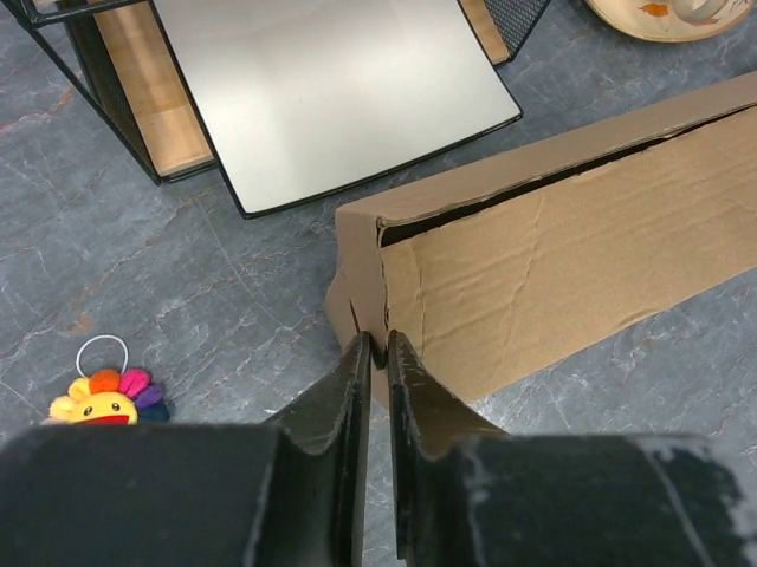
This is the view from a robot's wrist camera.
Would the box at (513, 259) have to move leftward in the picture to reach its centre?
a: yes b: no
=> a: yes
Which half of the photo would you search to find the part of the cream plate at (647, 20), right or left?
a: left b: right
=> b: right
